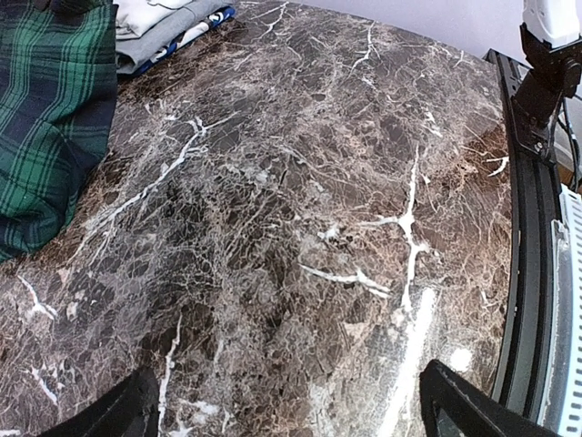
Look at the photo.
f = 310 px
Question: alignment move for the white cloth @ 138,15? Use a full sentence.
Answer: The horizontal and vertical correction to target the white cloth @ 138,15 is 7.8 inches left and 8.0 inches up.

Question: i need the depth for the white cloth @ 138,15
Use a full sentence.
Answer: The white cloth @ 138,15 has a depth from the camera of 12.9 inches.

